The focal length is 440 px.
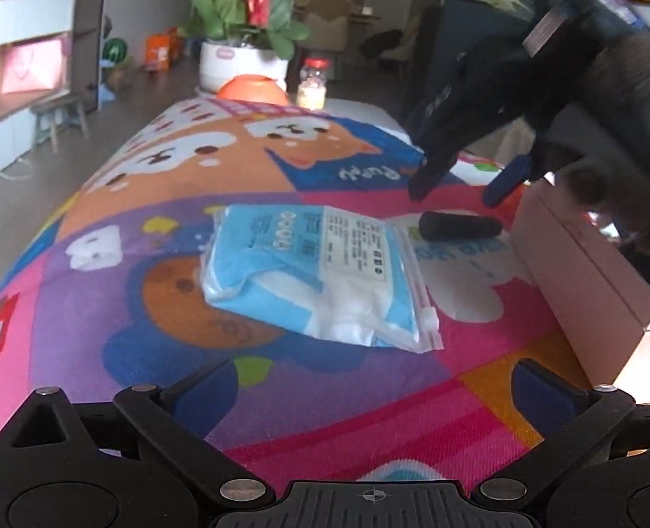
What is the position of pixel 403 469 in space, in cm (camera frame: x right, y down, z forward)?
(2.9, 8.0, 15.7)

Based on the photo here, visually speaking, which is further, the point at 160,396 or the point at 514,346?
the point at 514,346

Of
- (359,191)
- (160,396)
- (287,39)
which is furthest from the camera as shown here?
(287,39)

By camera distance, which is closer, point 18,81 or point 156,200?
point 156,200

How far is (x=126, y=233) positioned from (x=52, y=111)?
2.04 m

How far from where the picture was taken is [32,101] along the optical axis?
5.285ft

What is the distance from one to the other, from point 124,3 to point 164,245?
3.50m

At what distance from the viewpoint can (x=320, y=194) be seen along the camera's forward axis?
0.35 m

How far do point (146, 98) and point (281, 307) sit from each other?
115.02 inches

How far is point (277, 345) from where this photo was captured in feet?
0.68

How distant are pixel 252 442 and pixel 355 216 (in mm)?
134

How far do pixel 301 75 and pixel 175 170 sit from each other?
94.4 centimetres

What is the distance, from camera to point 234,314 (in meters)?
0.22

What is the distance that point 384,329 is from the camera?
203 millimetres

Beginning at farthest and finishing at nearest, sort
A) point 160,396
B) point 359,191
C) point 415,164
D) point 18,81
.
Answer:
point 18,81, point 415,164, point 359,191, point 160,396

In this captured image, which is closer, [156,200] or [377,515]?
[377,515]

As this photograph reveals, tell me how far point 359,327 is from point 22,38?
7.014 feet

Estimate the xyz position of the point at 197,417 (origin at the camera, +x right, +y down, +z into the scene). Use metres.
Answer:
(-0.034, 0.040, 0.108)

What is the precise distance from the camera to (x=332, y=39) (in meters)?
3.39

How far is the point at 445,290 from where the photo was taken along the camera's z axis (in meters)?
0.27

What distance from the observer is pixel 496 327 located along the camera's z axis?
9.59 inches

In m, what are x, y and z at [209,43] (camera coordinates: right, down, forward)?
(-0.322, -0.586, 1.053)

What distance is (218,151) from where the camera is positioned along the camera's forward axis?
378mm
